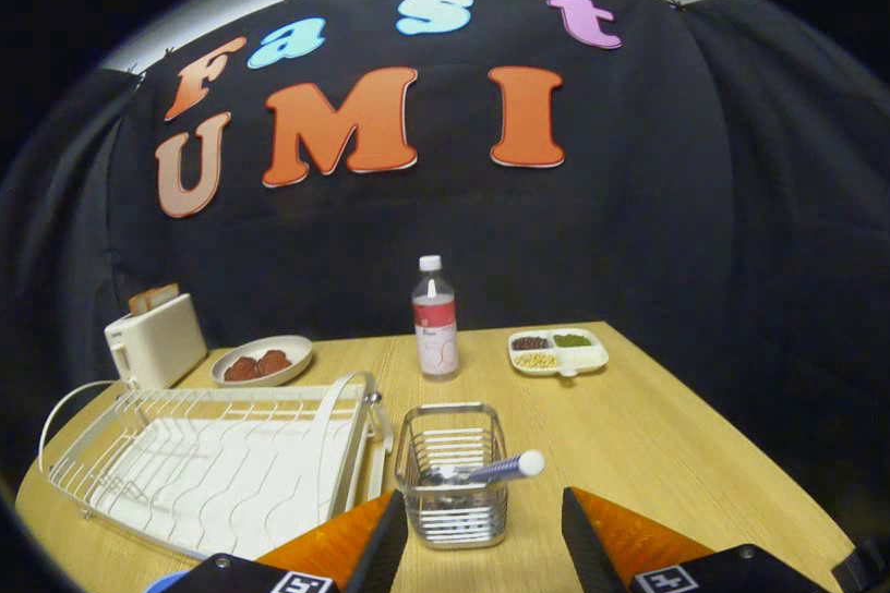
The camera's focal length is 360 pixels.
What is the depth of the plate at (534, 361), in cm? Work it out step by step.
Actual span ≈ 15.2 cm
Opposite edges: (509, 354), (605, 348)
Span in pixels = √((605 − 509)² + (354 − 348)²) = 96 px
Distance from the camera = focal length × actual span ÷ span in pixels = 360 × 15.2 ÷ 96 = 57.0 cm
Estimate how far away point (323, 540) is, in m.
0.094
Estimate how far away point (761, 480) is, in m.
0.260
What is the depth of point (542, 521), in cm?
25.8
